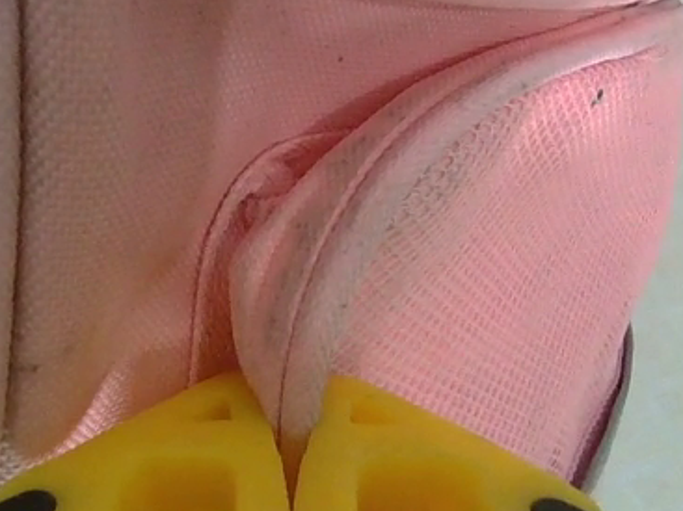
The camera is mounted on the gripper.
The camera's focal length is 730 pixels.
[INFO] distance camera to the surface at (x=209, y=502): 7.2 cm
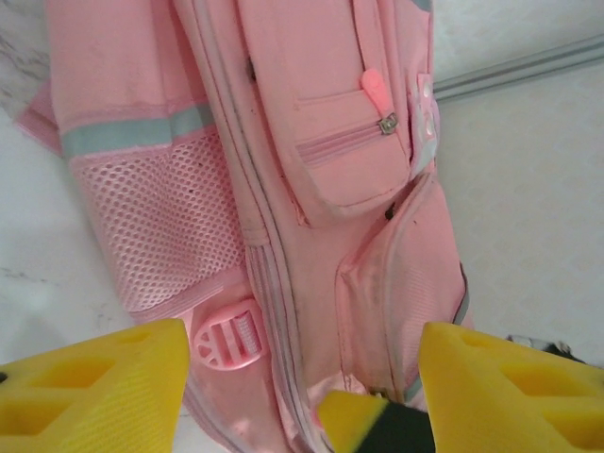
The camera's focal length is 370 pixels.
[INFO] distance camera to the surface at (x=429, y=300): 23.6 cm
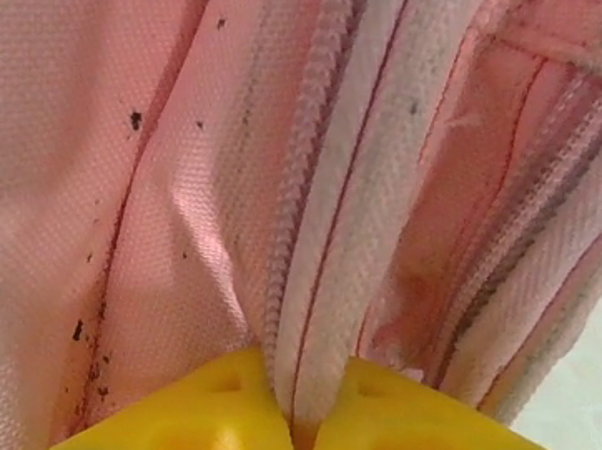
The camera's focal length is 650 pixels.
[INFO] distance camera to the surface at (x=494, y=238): 8.9 cm
